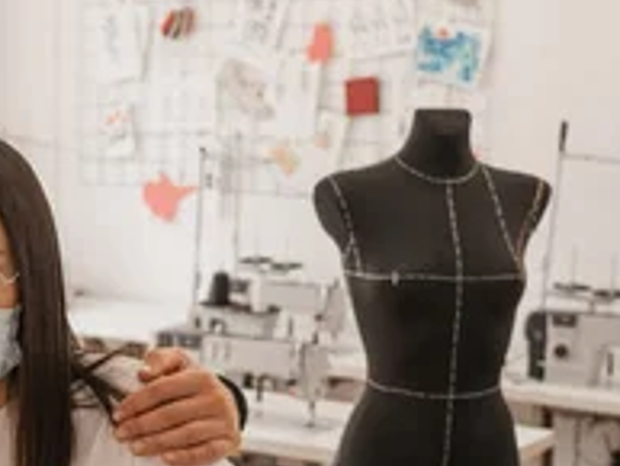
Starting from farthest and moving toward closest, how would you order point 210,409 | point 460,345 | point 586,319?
point 586,319, point 460,345, point 210,409

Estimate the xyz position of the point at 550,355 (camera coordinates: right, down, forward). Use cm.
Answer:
(66, 34, 394)

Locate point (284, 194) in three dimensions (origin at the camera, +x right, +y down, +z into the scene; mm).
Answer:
(-94, -137, 4863)

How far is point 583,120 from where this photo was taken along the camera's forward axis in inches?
174

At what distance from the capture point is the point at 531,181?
3031 mm

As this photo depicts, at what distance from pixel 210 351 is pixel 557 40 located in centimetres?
164

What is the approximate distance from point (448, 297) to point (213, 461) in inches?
57.0

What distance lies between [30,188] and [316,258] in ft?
11.5

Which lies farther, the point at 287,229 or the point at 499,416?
the point at 287,229

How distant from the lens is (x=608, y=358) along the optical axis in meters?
3.96

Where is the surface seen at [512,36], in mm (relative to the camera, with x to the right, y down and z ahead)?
(635, -628, 4488)

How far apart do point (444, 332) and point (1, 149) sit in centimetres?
155

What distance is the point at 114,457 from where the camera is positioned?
1384 mm

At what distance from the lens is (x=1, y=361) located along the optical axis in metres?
1.34

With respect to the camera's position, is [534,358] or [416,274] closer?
[416,274]

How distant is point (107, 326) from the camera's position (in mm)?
4583

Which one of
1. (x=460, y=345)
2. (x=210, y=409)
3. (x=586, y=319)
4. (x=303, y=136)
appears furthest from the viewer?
(x=303, y=136)

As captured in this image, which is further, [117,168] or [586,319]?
[117,168]

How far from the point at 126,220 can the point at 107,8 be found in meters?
0.82

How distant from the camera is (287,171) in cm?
484

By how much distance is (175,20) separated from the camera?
496 centimetres

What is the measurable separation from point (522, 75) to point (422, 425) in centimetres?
200

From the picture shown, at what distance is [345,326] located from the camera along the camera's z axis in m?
4.49
